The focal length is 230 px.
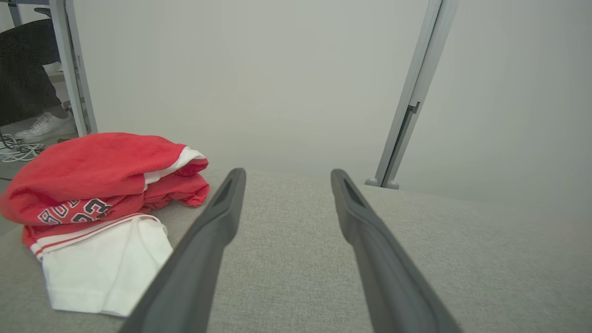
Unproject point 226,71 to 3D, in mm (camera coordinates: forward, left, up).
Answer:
(644, 198, 262)

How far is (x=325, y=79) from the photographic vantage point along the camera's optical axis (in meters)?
0.629

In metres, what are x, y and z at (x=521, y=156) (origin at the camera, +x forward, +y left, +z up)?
(0.666, -0.696, 0.022)

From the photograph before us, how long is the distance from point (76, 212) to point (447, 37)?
31.18 inches

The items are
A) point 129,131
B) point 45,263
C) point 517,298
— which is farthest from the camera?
point 129,131

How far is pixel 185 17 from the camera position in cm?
59.1

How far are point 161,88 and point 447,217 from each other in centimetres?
80.1

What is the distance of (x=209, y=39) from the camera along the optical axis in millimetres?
610

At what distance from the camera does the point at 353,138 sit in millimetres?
695

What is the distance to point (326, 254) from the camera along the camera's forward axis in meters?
0.270

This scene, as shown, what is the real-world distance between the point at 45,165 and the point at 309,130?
1.871ft

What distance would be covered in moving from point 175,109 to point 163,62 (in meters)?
0.139

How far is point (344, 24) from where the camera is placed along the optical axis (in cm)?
56.8

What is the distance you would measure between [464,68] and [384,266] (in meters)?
0.729

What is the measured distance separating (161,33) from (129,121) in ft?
1.042

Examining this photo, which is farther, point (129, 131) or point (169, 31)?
point (129, 131)

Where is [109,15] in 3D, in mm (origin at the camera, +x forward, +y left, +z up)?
(600, 522, 417)

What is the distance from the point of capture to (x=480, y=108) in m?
0.622

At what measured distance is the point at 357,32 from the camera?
1.880 ft

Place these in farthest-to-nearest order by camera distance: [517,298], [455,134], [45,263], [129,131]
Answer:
[129,131] → [455,134] → [517,298] → [45,263]

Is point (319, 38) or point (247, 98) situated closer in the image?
point (319, 38)

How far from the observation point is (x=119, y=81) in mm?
683

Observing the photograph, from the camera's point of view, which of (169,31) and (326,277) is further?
(169,31)
